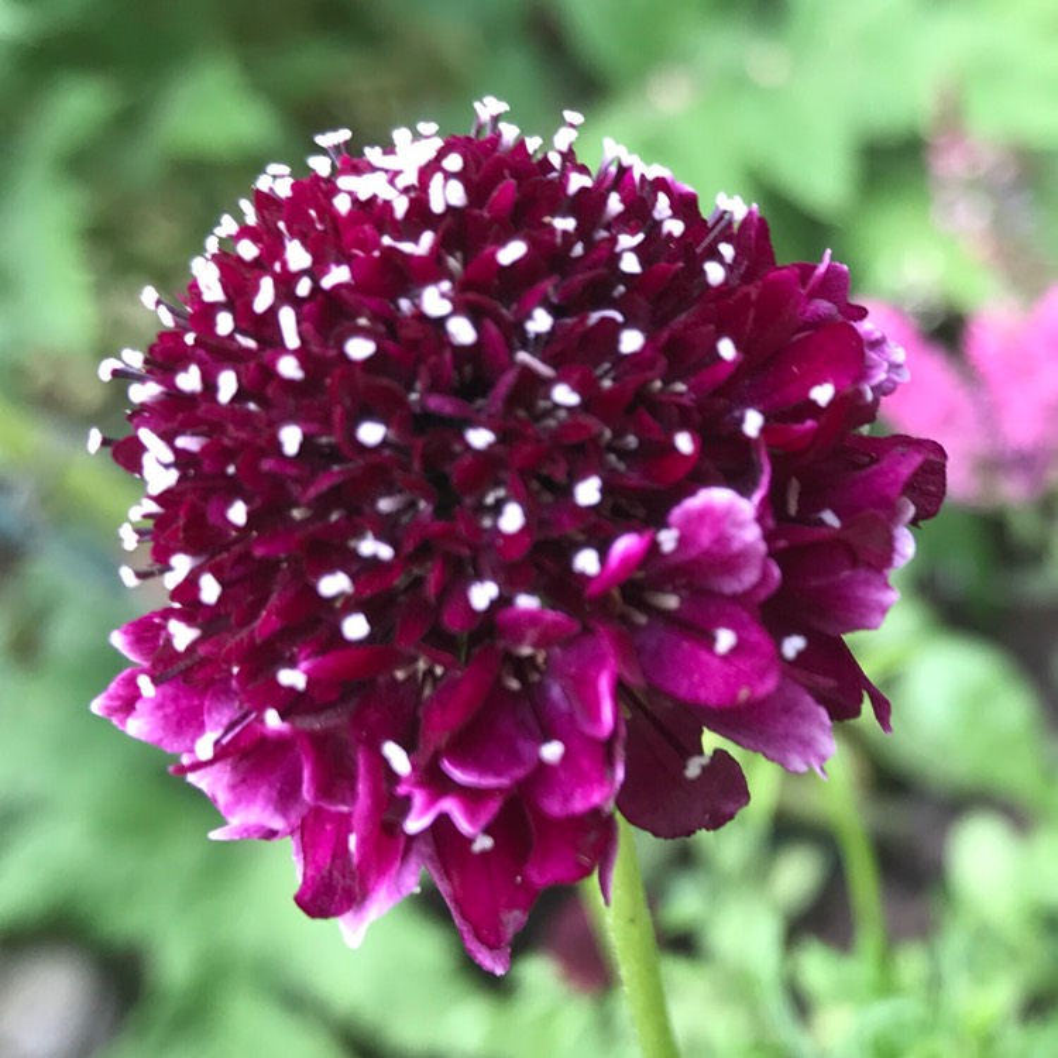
Q1. How wide is the flower head dome from the gripper's point of view (cm)? Tell me briefly.
A1. Probably around 4.6 cm.

Q2. open gripper how much for the green stem at (x=858, y=862) (cm)? Tell me briefly.
A2. Approximately 0.3 cm.

Q3. So which is further, the flower head dome or the green stem at (x=858, y=862)? Tell me briefly.
A3. the green stem

